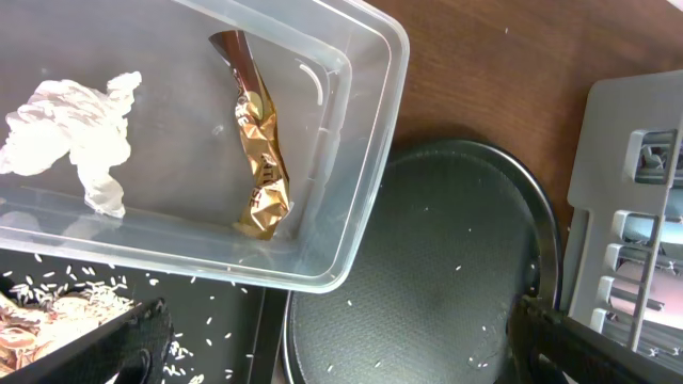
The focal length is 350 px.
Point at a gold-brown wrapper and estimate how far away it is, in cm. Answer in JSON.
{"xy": [261, 160], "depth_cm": 27.5}
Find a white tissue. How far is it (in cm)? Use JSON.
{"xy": [69, 134], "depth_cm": 21.2}
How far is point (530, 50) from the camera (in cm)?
41.6
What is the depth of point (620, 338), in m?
0.391
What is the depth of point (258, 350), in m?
0.314
